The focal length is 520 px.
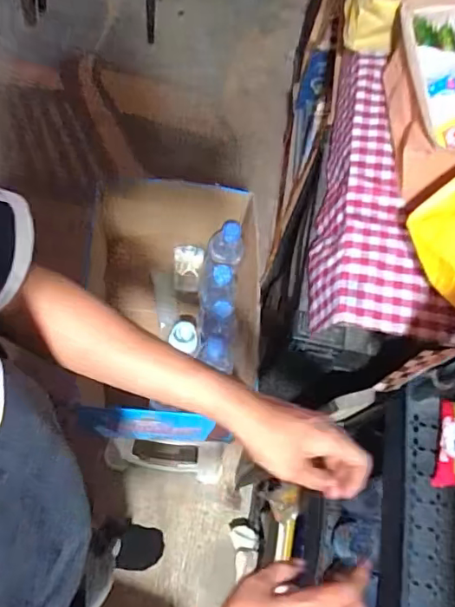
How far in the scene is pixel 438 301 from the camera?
691 mm

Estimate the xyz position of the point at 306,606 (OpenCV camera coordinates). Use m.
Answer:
(0.061, 0.245, 0.411)

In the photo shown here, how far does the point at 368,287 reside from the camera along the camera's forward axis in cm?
70.3

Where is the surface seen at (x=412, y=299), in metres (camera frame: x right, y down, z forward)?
(0.231, -0.001, 0.700)

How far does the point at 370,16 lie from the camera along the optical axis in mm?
849

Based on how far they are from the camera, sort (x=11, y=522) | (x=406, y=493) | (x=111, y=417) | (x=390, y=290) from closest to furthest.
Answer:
(x=11, y=522) → (x=406, y=493) → (x=390, y=290) → (x=111, y=417)

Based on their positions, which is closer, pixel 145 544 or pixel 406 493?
pixel 406 493

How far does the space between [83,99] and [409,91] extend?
1295 millimetres

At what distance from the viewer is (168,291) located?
1106mm

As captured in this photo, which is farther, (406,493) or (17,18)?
(17,18)

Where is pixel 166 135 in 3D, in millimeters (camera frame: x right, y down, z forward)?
(-212, -546, 1739)

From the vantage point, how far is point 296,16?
6.908ft

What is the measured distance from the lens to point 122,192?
94.0 centimetres

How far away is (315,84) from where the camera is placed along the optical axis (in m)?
1.35

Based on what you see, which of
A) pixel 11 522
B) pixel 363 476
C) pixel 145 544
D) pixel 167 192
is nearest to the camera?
pixel 11 522

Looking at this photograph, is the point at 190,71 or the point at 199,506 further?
the point at 190,71

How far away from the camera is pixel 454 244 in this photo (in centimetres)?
62.3

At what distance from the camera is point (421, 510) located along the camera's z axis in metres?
0.59

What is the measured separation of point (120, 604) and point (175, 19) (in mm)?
1842

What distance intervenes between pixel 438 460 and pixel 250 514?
75.7 centimetres

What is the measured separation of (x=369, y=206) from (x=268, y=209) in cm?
106.9

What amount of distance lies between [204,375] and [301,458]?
0.11m

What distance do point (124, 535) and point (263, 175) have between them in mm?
1217
